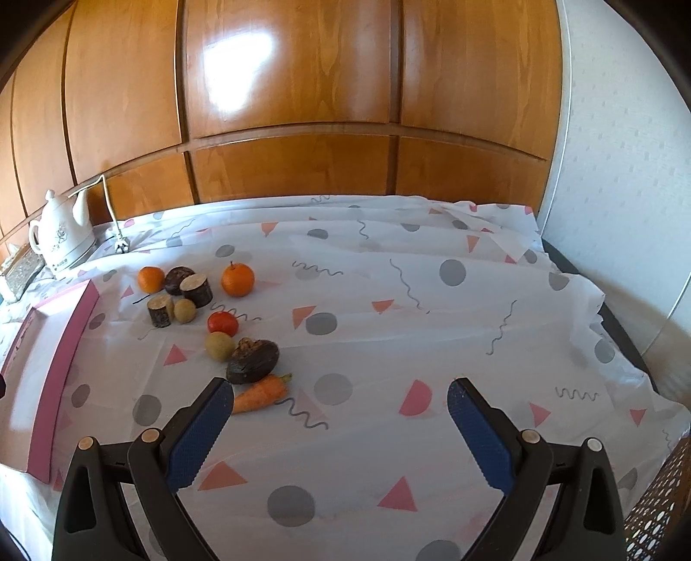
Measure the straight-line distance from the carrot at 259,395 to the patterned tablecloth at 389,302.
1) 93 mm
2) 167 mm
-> 2
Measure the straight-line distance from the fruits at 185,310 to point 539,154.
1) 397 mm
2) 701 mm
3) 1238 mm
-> 2
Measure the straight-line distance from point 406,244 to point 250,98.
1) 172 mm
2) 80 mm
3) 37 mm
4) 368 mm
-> 4
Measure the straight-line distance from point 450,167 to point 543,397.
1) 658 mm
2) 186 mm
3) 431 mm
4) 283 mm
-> 3
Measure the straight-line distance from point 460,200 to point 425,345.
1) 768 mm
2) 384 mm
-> 2
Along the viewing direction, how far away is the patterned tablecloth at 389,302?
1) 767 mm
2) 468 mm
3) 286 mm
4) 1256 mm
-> 3
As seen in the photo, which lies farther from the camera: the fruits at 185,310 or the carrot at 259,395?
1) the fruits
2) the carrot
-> 1
